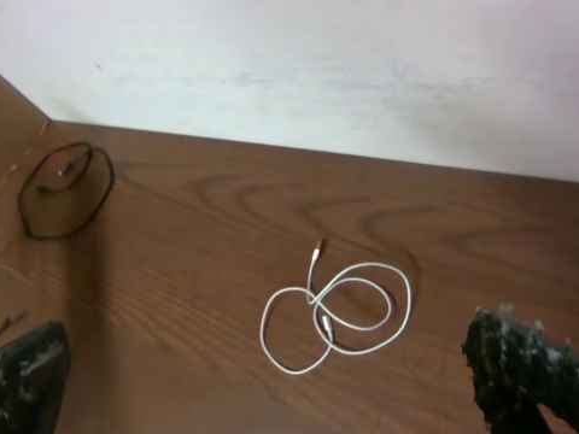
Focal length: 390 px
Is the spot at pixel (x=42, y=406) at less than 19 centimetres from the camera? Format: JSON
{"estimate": true}
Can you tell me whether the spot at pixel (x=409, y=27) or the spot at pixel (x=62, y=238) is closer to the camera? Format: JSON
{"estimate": "spot at pixel (x=409, y=27)"}
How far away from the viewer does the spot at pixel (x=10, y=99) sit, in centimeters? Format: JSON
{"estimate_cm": 82.2}
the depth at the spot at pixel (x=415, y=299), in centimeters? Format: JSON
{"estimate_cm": 47.3}
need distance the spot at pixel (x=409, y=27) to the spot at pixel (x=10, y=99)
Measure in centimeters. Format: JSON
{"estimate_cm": 86.4}
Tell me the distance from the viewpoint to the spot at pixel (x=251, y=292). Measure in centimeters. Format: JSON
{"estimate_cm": 53.9}
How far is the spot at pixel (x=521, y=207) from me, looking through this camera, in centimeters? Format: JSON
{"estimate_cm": 48.9}
